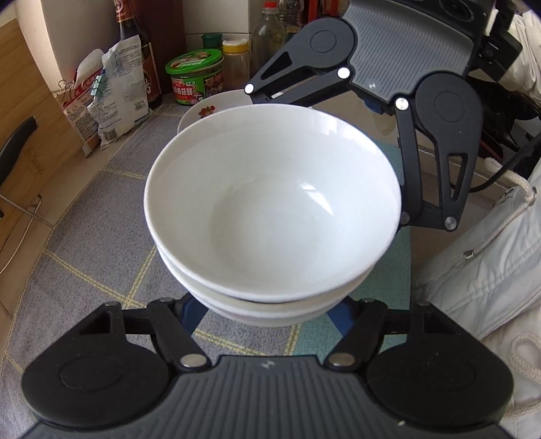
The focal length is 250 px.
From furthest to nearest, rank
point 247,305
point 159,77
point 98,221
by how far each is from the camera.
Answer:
1. point 159,77
2. point 98,221
3. point 247,305

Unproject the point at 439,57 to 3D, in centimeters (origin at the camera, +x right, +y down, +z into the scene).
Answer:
(9.4, -9.3, 9.1)

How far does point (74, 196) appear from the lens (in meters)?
0.28

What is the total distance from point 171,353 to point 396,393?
0.197ft

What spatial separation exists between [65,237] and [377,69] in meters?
0.36

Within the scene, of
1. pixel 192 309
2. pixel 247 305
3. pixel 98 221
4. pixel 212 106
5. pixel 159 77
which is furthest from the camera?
pixel 159 77

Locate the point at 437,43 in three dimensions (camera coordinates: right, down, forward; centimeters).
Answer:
(9.5, -10.3, 8.9)

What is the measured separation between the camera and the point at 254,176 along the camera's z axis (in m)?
0.15

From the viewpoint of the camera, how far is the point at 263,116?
0.13 meters

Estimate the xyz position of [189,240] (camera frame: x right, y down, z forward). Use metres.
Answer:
(-0.036, 0.007, 0.110)

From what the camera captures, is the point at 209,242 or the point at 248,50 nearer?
the point at 209,242

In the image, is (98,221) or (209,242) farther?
(98,221)

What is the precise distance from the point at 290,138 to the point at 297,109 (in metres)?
0.02

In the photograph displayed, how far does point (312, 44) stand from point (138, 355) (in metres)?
0.18

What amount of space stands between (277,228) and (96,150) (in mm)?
378

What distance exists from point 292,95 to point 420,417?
165 mm

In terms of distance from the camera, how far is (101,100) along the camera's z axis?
0.949 ft

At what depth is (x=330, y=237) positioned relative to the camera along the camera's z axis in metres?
0.13

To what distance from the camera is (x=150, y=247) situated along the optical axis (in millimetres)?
243

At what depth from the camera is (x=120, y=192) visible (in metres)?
0.28

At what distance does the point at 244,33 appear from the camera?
388 millimetres

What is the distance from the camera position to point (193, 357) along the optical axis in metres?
0.06

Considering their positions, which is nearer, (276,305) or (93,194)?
(276,305)
